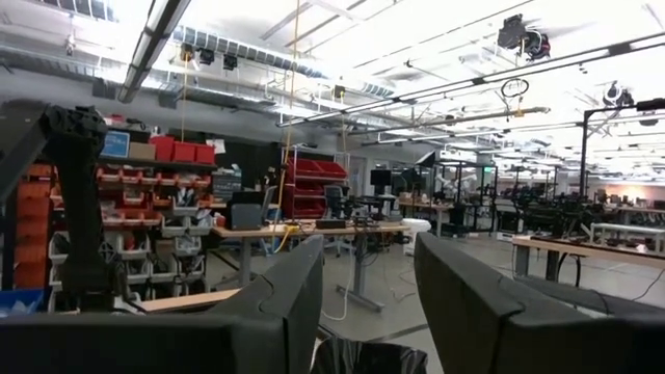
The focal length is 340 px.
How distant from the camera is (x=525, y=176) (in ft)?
17.34

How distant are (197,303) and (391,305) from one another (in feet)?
9.10

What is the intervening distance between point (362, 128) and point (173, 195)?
161.50 inches

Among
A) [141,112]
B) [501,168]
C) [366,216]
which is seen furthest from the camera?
[501,168]

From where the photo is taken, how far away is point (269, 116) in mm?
5506

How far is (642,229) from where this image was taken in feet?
6.97

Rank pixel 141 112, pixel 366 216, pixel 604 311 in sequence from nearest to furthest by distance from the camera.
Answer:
pixel 604 311, pixel 366 216, pixel 141 112

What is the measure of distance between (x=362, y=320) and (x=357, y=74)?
3489 millimetres

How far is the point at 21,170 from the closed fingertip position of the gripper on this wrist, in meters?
0.45

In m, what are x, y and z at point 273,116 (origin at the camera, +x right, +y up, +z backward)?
(-0.996, 1.193, -5.531)

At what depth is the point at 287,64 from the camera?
14.445ft

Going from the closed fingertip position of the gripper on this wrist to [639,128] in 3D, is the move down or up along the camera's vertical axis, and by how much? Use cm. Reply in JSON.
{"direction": "up", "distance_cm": 49.5}

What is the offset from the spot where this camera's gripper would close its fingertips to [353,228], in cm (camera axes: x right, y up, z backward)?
(16.6, -33.1, -291.3)

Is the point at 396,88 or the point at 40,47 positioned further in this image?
the point at 396,88

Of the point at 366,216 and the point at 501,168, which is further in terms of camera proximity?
the point at 501,168

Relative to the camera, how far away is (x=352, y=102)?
18.332ft

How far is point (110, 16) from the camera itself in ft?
10.50

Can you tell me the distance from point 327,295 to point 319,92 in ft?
10.67

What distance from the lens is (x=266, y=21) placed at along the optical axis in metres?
3.77

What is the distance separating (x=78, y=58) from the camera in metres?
3.91

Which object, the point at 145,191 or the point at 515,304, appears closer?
the point at 515,304

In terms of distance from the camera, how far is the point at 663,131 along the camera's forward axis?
2487mm

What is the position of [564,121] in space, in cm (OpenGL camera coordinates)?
(347.0, 102.6, -499.4)

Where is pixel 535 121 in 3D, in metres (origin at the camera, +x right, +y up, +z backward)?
(3.071, 1.039, -5.068)

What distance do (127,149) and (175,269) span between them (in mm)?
822

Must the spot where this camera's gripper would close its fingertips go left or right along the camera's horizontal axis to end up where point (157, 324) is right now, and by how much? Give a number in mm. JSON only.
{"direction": "left", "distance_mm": 29}

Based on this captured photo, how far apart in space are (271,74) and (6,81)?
3.29 metres
